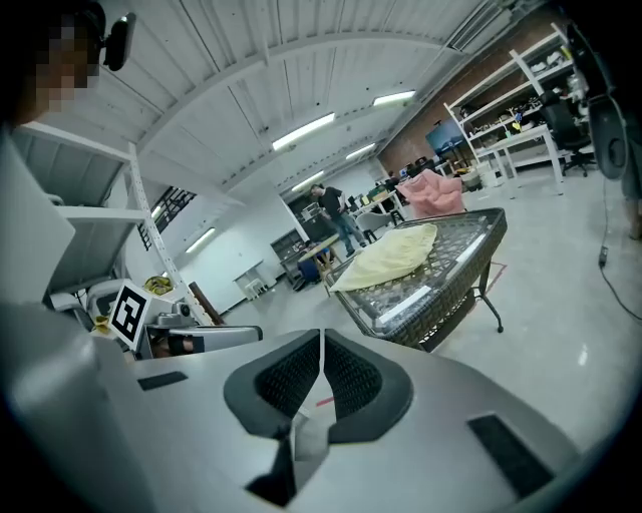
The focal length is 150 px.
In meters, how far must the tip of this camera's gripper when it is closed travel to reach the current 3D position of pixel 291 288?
3.468

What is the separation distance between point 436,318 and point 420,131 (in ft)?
18.619

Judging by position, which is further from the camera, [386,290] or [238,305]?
[238,305]

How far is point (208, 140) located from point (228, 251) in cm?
289.6

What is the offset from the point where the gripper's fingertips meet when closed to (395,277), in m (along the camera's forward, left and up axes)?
(0.313, -0.221, -0.019)

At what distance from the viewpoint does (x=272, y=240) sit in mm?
3948

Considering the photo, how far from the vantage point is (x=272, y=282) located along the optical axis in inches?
147.35

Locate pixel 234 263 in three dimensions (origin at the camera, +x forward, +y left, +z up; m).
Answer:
(3.774, 2.433, -0.278)

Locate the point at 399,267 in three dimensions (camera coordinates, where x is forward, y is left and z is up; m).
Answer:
(0.430, -0.232, -0.043)

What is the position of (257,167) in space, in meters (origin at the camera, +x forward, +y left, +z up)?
(2.687, 1.339, 1.727)

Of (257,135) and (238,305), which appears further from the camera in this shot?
(238,305)

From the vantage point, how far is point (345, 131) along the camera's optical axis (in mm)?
3439

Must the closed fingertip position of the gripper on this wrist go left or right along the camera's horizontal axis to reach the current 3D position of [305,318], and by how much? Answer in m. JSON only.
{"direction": "left", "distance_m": 0.234}

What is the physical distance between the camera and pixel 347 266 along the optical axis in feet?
2.691

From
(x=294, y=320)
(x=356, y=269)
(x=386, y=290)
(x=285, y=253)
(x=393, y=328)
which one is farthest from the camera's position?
(x=285, y=253)

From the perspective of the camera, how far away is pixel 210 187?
90.23 inches

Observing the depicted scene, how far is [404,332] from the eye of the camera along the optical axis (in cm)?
25.5

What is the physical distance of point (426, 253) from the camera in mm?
396

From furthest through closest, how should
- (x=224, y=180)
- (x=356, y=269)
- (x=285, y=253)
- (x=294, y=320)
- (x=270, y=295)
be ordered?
(x=285, y=253) > (x=270, y=295) > (x=224, y=180) > (x=294, y=320) > (x=356, y=269)

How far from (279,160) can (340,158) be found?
2.293m

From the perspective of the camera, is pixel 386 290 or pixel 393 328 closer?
pixel 393 328

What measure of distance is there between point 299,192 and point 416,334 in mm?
5405

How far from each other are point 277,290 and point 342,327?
97.80 inches

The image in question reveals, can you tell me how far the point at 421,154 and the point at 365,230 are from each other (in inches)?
184.07

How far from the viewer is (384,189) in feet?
10.593

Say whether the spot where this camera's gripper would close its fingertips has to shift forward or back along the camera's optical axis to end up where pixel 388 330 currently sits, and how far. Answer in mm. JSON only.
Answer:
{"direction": "forward", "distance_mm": 171}

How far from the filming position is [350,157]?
470.0 centimetres
